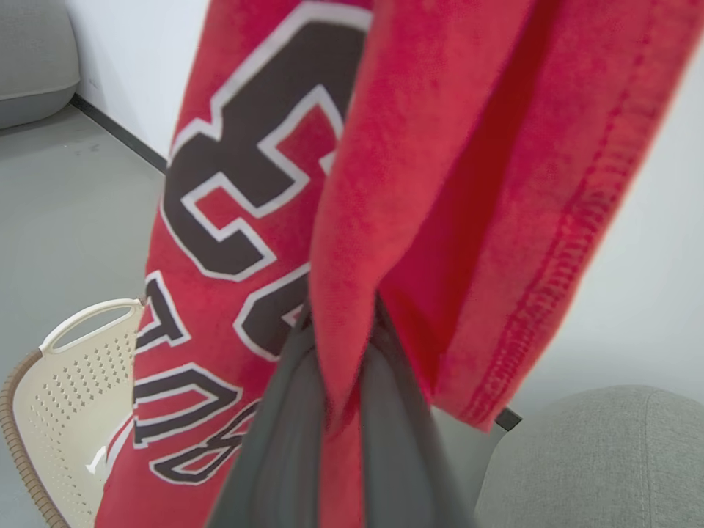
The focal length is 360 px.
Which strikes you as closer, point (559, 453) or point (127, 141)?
point (559, 453)

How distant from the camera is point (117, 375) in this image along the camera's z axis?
0.498m

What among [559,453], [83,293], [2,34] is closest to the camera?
[559,453]

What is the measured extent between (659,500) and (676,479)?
2.8cm

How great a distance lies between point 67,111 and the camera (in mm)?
967

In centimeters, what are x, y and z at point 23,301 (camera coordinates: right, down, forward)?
(-55.0, 6.4, 55.9)

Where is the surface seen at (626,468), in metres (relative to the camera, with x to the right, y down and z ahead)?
(0.232, 0.173, 0.315)

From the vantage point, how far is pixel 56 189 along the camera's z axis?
2.474ft

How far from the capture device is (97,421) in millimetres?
472

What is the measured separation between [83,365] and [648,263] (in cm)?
69.2

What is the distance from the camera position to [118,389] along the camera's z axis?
50.7cm

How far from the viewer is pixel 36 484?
11.07 inches

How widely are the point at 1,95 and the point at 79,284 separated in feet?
1.700

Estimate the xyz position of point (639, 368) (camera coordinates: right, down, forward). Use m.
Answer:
(0.377, 0.137, 0.495)

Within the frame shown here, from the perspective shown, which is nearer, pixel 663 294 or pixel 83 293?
pixel 663 294

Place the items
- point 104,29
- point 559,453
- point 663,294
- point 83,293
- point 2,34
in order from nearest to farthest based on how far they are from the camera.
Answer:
1. point 559,453
2. point 663,294
3. point 83,293
4. point 2,34
5. point 104,29

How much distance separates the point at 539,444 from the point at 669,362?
8.14 inches

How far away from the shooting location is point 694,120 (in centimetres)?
35.7

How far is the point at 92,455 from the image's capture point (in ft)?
1.447

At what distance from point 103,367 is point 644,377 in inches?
28.33

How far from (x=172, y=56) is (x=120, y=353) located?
60.0cm

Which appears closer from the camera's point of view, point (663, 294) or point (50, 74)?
point (663, 294)

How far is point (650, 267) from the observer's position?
0.437 m
